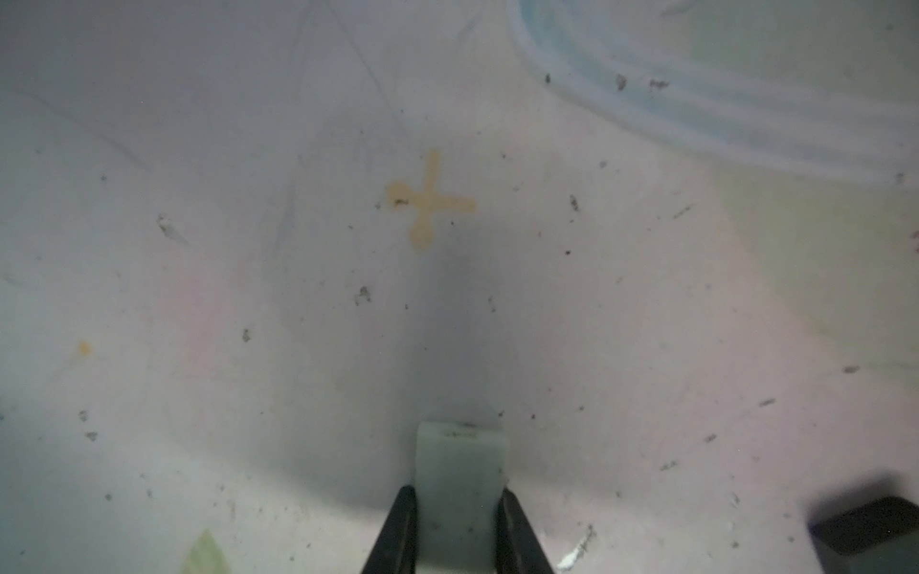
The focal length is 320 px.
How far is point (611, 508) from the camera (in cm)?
9.4
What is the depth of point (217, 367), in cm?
9.6
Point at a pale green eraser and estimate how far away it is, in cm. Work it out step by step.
Pixel: (461, 453)
Endpoints: (416, 497), (498, 501)
Span in pixels = √((498 - 416)² + (501 - 497)²) = 82 px
Real span ≈ 2.2 cm
Depth = focal length · real span / span in pixels = 320 · 2.2 / 82 = 8.6 cm
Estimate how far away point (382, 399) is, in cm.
9.4
